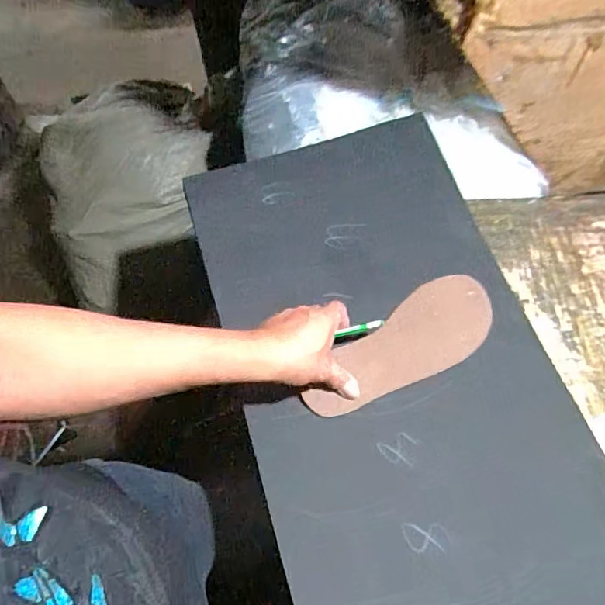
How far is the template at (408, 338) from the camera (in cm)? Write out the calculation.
Edge pixels: (315, 413), (484, 288)
True span ≈ 23.9 cm
Span in pixels = sqrt((484 - 315)^2 + (413 - 288)^2) = 210 px
Focal length ≈ 490 px
Depth = focal length * true span / span in pixels = 490 * 23.9 / 210 = 55.8 cm
